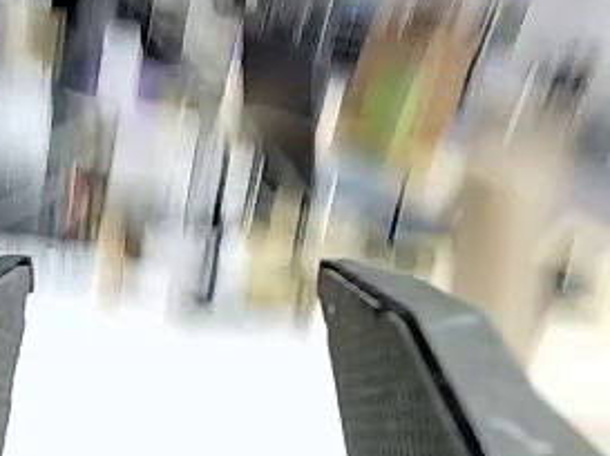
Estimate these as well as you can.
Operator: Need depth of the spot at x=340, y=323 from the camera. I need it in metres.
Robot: Maybe 0.089 metres.
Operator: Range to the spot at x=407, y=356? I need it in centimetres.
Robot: 6.9 centimetres.
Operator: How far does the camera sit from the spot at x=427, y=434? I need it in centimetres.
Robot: Its depth is about 6.5 centimetres.
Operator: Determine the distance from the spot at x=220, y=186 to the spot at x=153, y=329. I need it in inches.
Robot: Approximately 7.2 inches.
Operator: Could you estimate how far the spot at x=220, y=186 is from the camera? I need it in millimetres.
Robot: It's 606 millimetres away.
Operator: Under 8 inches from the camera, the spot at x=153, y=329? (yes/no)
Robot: No.
